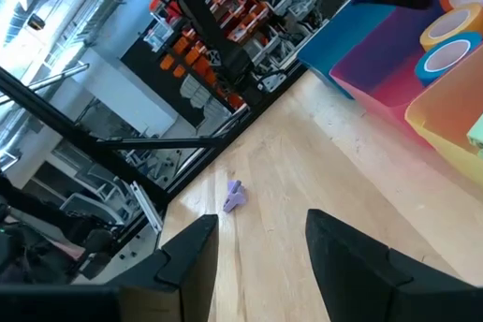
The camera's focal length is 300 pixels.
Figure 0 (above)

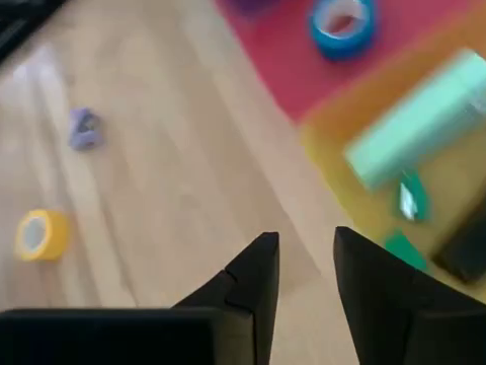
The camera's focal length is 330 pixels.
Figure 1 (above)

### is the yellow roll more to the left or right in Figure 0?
right

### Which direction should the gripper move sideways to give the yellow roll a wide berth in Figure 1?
right

